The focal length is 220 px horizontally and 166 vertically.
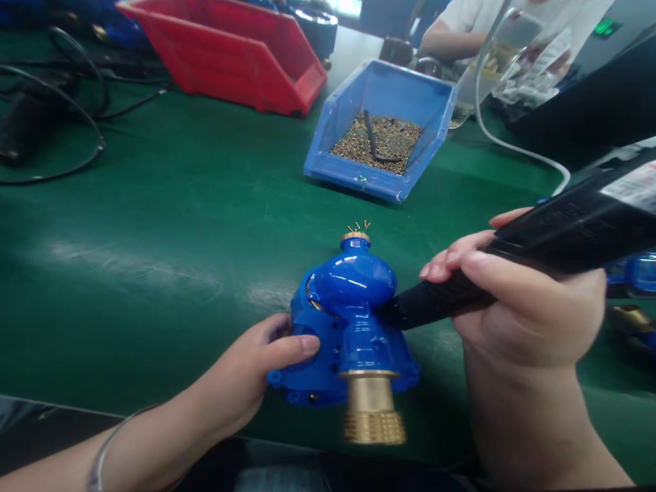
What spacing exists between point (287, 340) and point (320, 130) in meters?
0.317

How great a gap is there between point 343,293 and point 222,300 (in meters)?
0.155

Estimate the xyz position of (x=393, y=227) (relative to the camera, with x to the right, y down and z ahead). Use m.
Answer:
(0.103, -0.039, 0.331)

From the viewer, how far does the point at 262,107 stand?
40.8cm

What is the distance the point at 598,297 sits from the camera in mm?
90

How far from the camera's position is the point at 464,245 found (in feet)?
0.391

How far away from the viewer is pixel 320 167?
0.310m

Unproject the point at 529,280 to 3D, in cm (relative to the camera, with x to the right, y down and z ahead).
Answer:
(8.2, 1.9, 8.2)

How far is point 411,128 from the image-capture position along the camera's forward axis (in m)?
0.397

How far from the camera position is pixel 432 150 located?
0.889 feet

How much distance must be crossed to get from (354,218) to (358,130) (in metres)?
0.230

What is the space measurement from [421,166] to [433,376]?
32.8cm

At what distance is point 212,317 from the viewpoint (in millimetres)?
246

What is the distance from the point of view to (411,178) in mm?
294

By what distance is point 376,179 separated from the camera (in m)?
0.305

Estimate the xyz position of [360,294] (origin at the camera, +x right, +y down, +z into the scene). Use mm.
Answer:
(27, 53, 177)
